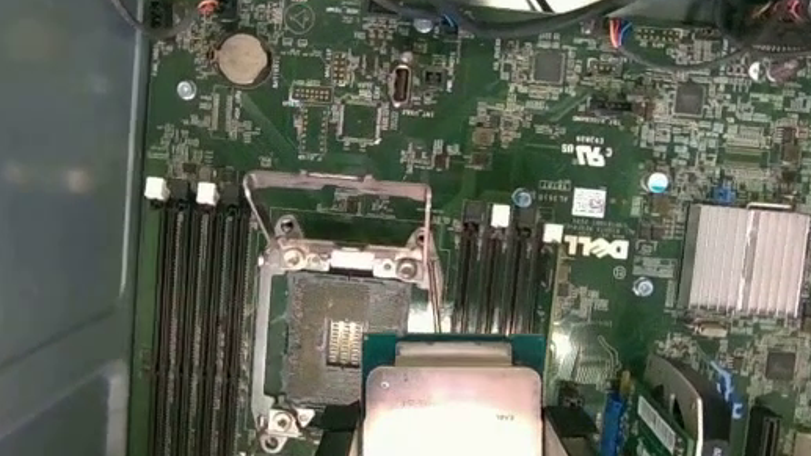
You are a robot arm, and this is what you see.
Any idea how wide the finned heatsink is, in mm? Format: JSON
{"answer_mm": 47}
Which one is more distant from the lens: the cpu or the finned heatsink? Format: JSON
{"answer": "finned heatsink"}
